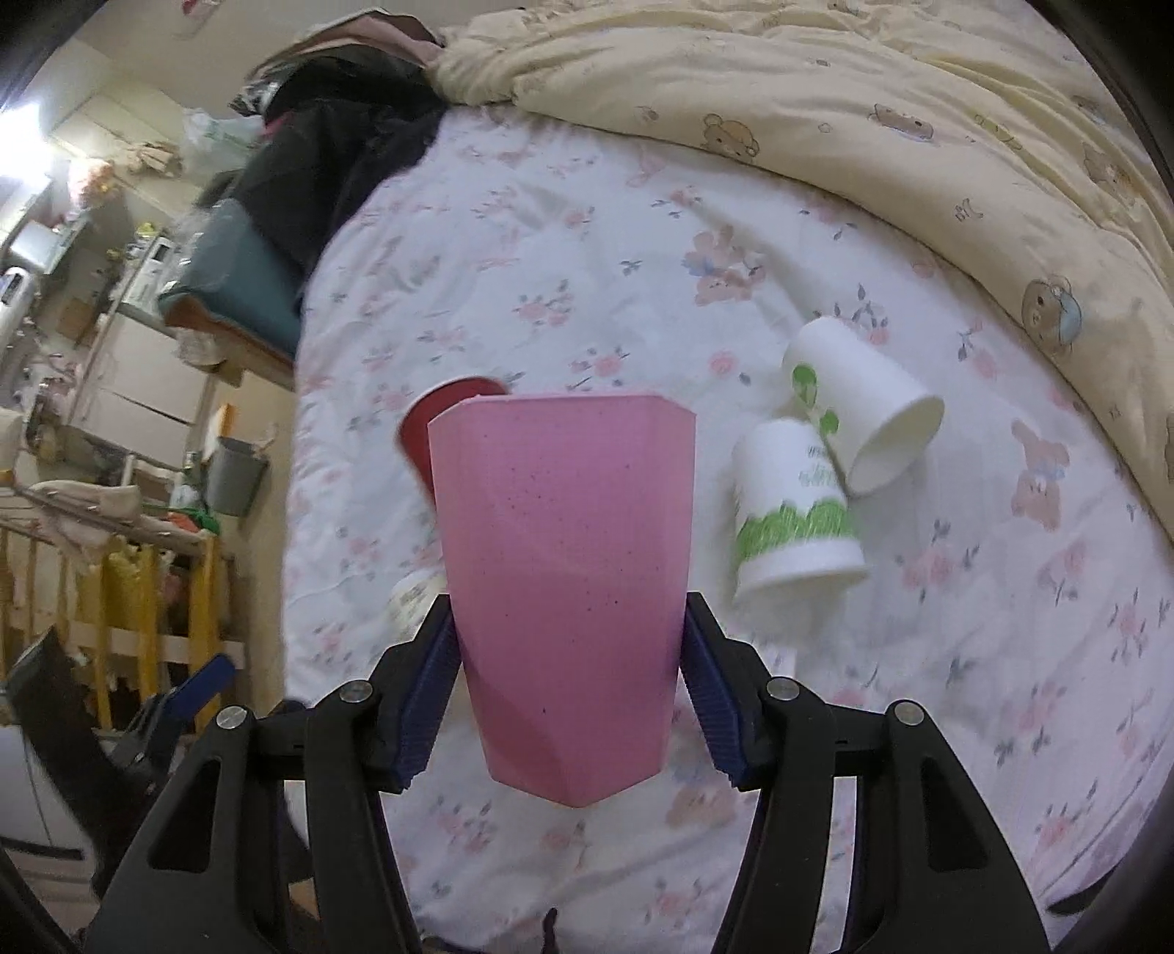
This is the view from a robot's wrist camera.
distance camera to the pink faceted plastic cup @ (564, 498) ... 0.088 m
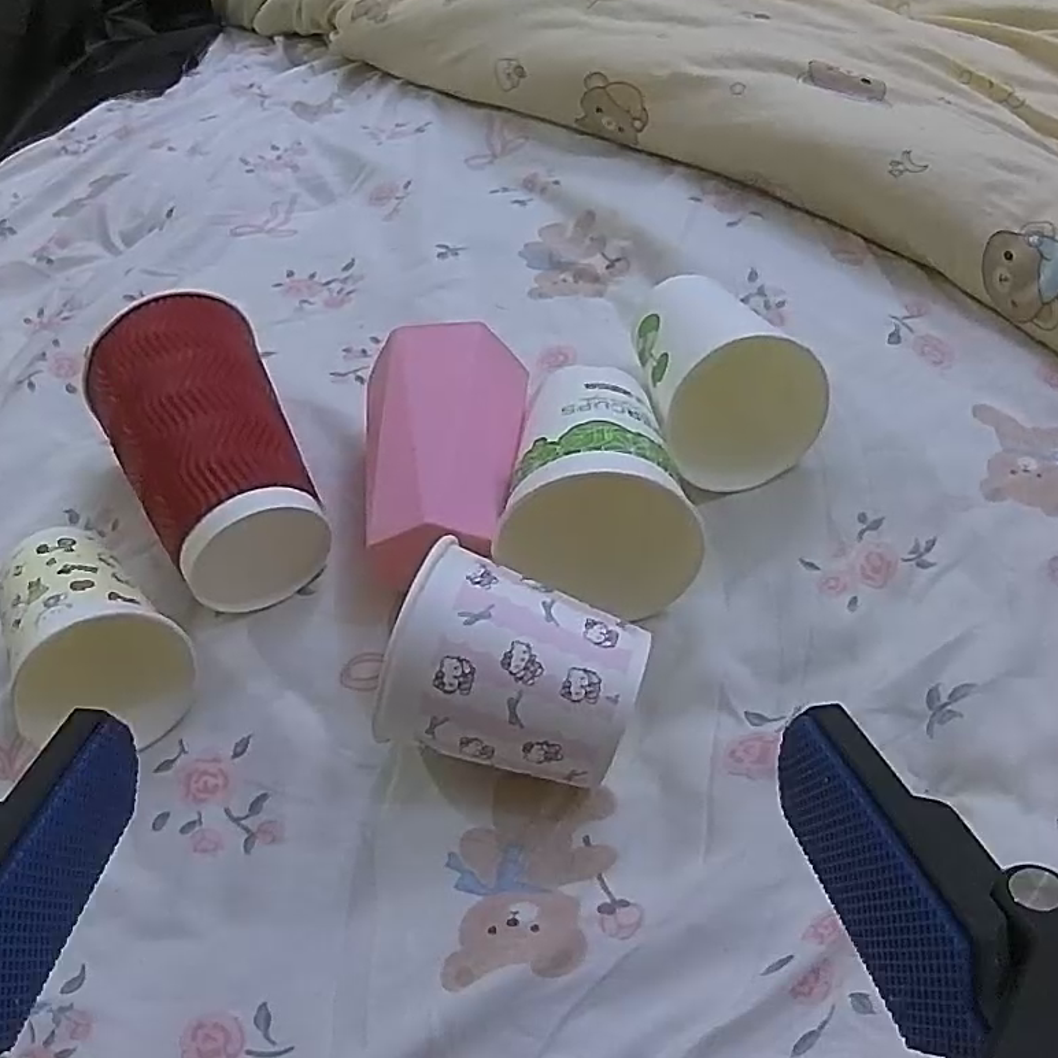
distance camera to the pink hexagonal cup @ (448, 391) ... 0.318 m
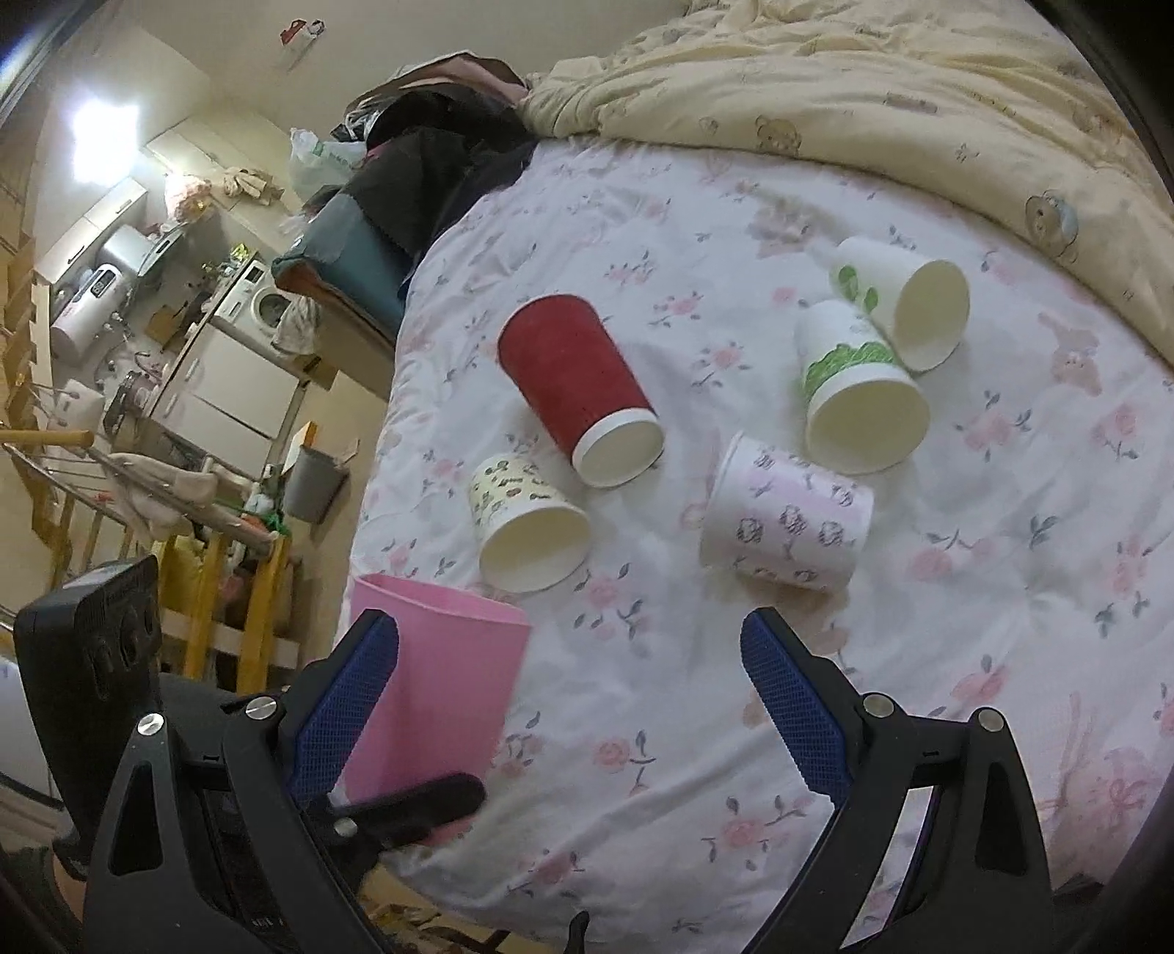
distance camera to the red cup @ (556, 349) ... 0.289 m
